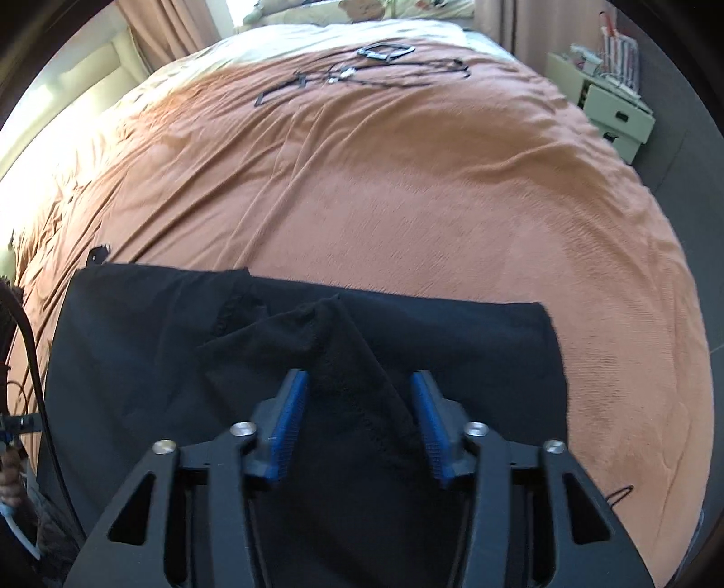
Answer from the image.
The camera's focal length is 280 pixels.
farther item, the point at (199, 262) vs the point at (540, 345) = point at (199, 262)
the point at (338, 305) camera depth (cm) = 14.9
the point at (528, 375) depth value (cm) = 12.9
the point at (456, 214) distance from viewpoint (cm) = 19.8
the point at (456, 214)–the point at (130, 276) distance (cm) = 29.4
viewer distance to the point at (130, 276) (cm) = 21.0
sensor-to-point at (373, 259) distance (cm) = 19.3
